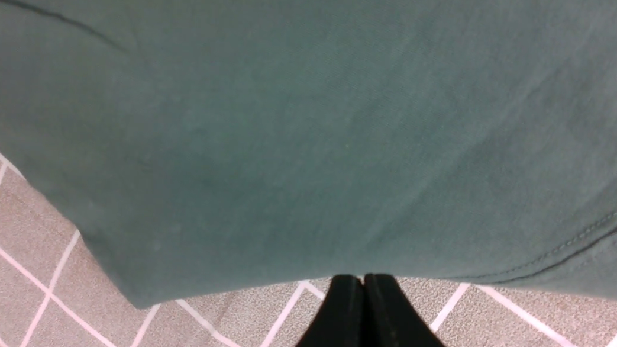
### Can you tell how far the spot at pixel (415, 78) is from the camera?
A) 107.4 cm
B) 18.7 cm
C) 59.9 cm
D) 33.4 cm
B) 18.7 cm

### If you measured from the camera, would the spot at pixel (519, 47) or the spot at pixel (138, 180) be closer?
A) the spot at pixel (519, 47)
B) the spot at pixel (138, 180)
A) the spot at pixel (519, 47)

### how far away is the spot at pixel (246, 134) from the camera in this shot
A) 6.0 cm
B) 9.1 cm
C) 13.8 cm
D) 20.9 cm
D) 20.9 cm

### i need the depth for the spot at pixel (353, 205)
A) 5.1 cm
B) 2.6 cm
C) 10.0 cm
D) 19.9 cm
D) 19.9 cm

### How far is the spot at pixel (415, 78) to the spot at pixel (246, 134)?
A) 13.3 cm
B) 6.8 cm
C) 26.0 cm
B) 6.8 cm

